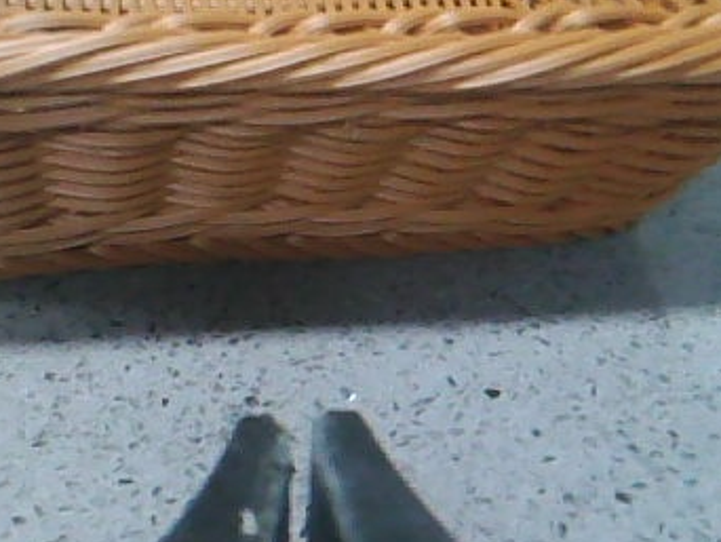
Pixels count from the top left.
For the spot at (55, 199) versus the spot at (536, 281), closer to the camera is the spot at (55, 199).
For the spot at (471, 74) versus the spot at (108, 397), closer to the camera is the spot at (471, 74).
The camera sees the spot at (447, 197) at a depth of 7.8 in.
The camera's distance to the spot at (251, 332) comes out to 7.9 in.
In camera coordinates, the spot at (243, 313) has a depth of 8.0 in.
The Euclidean distance from the spot at (108, 397) to the spot at (447, 197) measures 2.9 in.
The spot at (536, 281) and the spot at (471, 74) sit about 3.0 in from each other.
